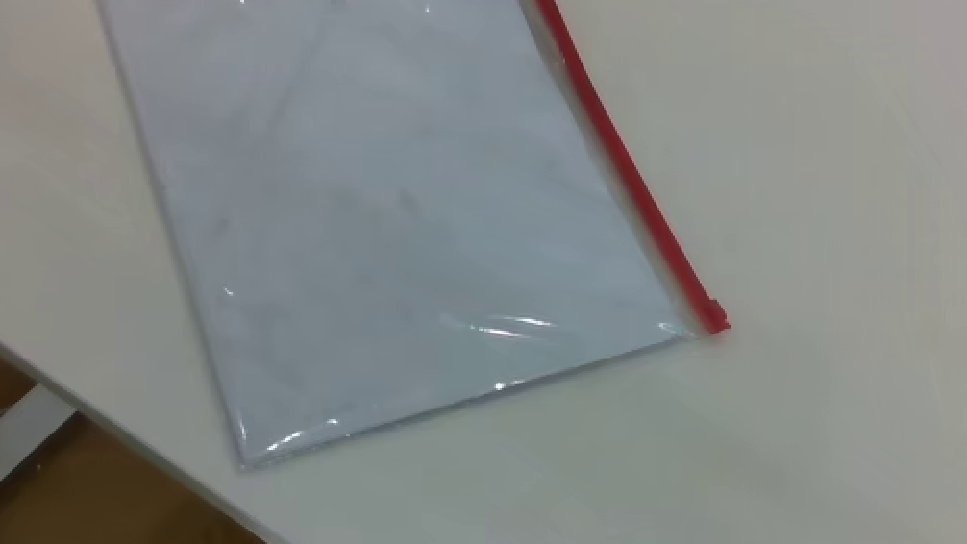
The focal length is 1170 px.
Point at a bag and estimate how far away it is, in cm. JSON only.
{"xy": [387, 191], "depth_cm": 59.4}
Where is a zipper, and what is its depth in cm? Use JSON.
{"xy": [619, 164], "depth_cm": 60.8}
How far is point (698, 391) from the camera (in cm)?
54.6
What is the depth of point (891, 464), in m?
0.532
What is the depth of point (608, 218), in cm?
59.2
